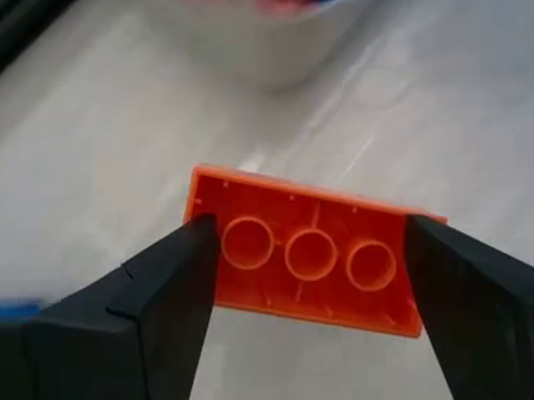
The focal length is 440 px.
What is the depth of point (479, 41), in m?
0.228
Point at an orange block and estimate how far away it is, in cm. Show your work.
Position in the image: (303, 257)
Opposite edges: (296, 318), (317, 191)
Size in pixels = √((317 − 296)² + (318 − 191)²) = 129 px
True size ≈ 3.1 cm
Depth = focal length × true size ÷ size in pixels = 440 × 3.1 ÷ 129 = 10.6 cm
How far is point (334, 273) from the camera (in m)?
0.108
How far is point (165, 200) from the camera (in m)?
0.208
